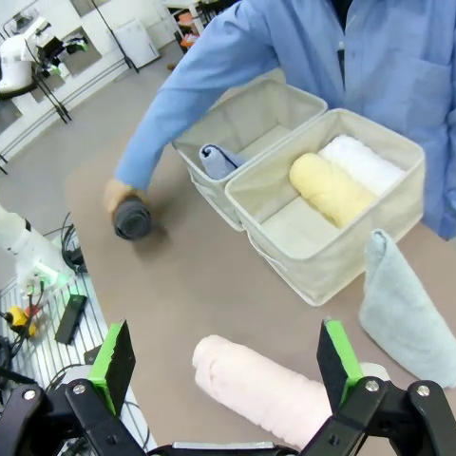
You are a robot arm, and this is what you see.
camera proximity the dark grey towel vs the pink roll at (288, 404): pink roll
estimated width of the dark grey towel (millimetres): 77
